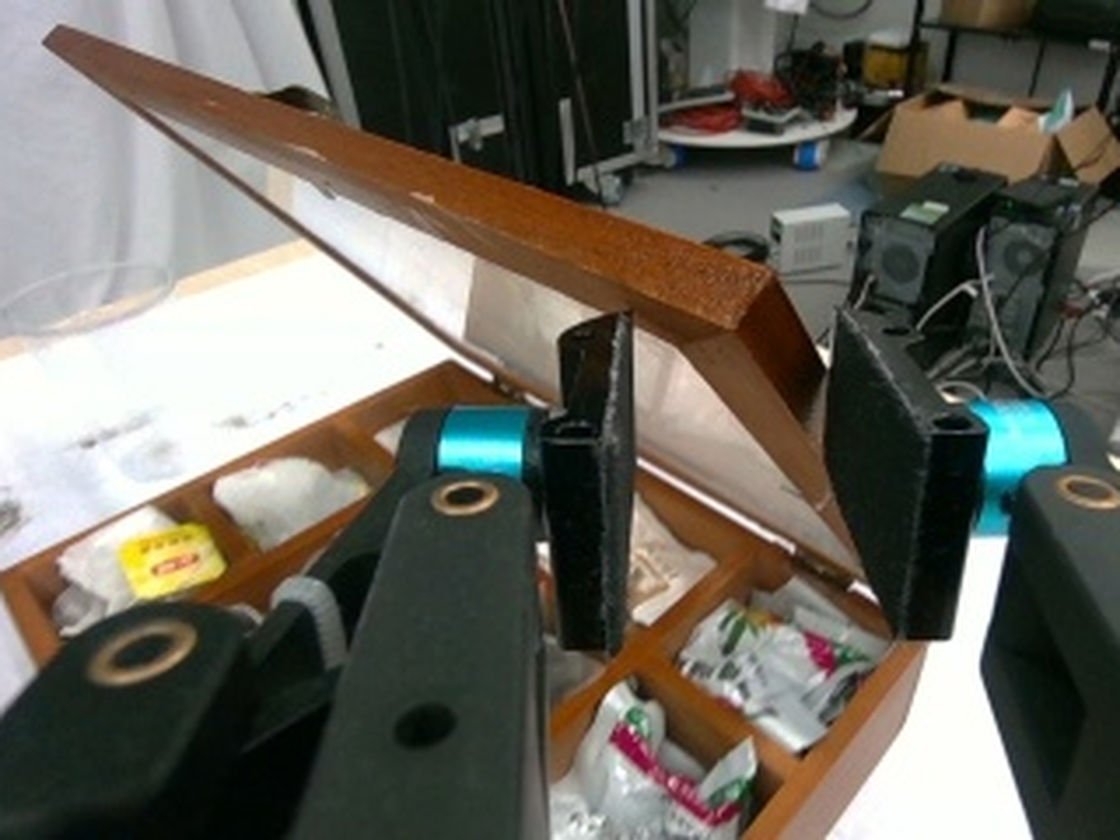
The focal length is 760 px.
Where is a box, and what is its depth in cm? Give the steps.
Position in the image: (964, 127)
Edge pixels: (888, 130), (1115, 139)
Size in pixels = √((1115 - 888)² + (139 - 130)²) = 227 px
Physical size ≈ 67.4 cm
Depth = focal length · physical size / size in pixels = 760 · 67.4 / 227 = 225.7 cm
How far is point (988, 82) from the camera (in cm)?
283.1
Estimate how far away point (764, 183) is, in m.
2.739
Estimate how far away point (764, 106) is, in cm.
285.8
